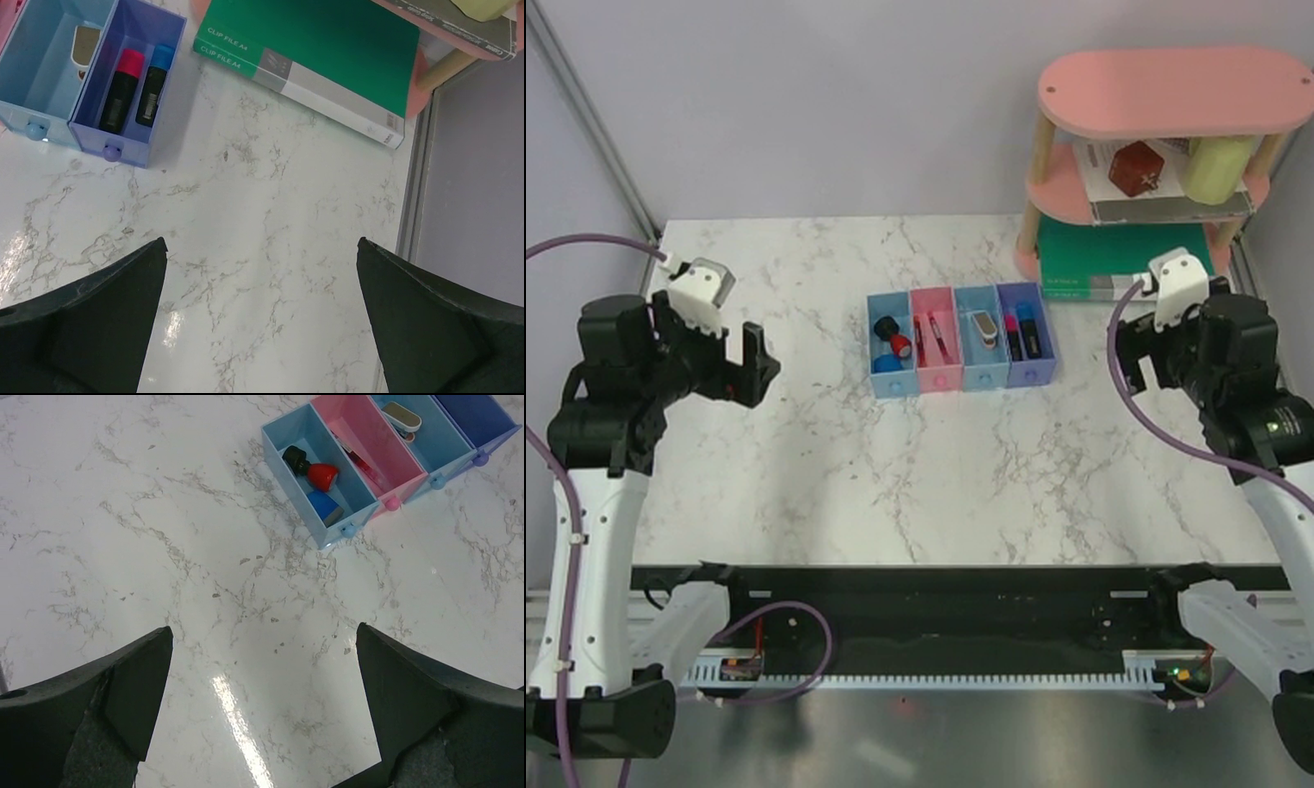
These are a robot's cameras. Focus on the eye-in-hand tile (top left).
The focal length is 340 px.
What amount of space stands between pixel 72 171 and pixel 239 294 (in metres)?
0.239

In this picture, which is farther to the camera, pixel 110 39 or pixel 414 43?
pixel 414 43

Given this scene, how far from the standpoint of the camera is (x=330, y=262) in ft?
1.485

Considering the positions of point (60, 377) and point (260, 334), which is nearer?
point (60, 377)

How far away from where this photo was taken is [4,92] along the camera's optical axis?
13.16 inches

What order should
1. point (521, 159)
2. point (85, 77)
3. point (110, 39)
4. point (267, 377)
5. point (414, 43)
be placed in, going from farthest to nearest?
point (414, 43), point (521, 159), point (267, 377), point (110, 39), point (85, 77)

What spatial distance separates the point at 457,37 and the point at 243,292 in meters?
0.360

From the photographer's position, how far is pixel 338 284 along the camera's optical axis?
0.449m

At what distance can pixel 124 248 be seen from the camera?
37.9cm

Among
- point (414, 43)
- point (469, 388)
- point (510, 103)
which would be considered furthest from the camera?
point (414, 43)

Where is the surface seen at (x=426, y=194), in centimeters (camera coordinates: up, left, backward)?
(0.2, -27.2, -55.5)

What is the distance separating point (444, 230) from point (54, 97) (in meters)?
0.557

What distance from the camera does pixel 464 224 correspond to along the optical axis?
1.566 ft

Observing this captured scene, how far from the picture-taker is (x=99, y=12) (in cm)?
40.1

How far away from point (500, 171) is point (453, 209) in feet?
0.278

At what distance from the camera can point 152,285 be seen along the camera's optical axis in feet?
0.427

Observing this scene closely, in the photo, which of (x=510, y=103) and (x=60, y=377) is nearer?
(x=60, y=377)

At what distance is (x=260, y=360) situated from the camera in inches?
15.62

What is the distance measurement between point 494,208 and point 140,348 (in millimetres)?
480

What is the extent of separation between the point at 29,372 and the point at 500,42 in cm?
44.1

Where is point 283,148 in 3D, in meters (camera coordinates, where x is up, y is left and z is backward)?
(0.066, -0.029, -0.469)

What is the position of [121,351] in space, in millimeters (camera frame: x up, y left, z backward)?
(-47, 43, -102)

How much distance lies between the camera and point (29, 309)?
7.6 cm
